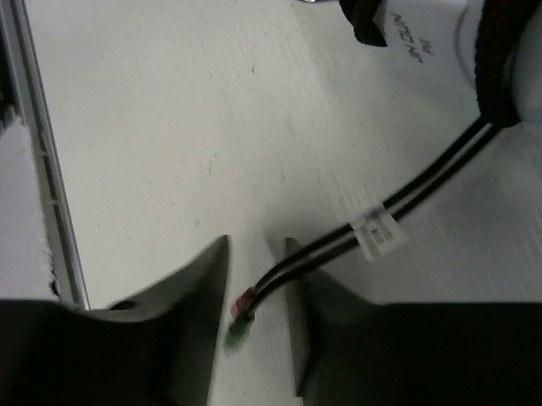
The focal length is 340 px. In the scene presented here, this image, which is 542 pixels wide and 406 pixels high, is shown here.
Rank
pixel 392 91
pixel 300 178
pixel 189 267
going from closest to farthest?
pixel 189 267 → pixel 392 91 → pixel 300 178

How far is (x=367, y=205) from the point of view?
13.7cm

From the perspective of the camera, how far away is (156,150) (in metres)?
0.208

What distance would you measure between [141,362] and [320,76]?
13.2cm

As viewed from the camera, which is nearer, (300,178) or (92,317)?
(92,317)

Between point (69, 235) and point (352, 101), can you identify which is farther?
point (69, 235)

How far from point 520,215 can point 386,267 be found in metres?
0.049

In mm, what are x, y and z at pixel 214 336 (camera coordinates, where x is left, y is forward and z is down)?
(17, 99, 40)

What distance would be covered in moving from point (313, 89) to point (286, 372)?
13.3 centimetres

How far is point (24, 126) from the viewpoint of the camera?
30.9 cm

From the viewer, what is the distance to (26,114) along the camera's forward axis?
1.006 ft

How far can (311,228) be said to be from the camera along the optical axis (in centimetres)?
15.2

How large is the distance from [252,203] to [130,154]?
104 millimetres

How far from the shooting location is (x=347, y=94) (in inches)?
5.56

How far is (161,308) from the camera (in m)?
0.071

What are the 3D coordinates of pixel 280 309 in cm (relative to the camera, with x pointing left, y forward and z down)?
(-0.5, 16.1, 5.1)

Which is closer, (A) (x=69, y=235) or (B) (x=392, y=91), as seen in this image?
(B) (x=392, y=91)

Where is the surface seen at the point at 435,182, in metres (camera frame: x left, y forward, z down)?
(-0.061, 0.124, -0.008)

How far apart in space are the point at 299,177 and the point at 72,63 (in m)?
0.221

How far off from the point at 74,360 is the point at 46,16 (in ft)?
1.133

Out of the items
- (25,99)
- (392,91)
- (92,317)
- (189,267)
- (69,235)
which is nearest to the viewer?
(92,317)

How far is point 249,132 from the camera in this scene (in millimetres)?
169

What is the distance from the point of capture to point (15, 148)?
31.8 centimetres
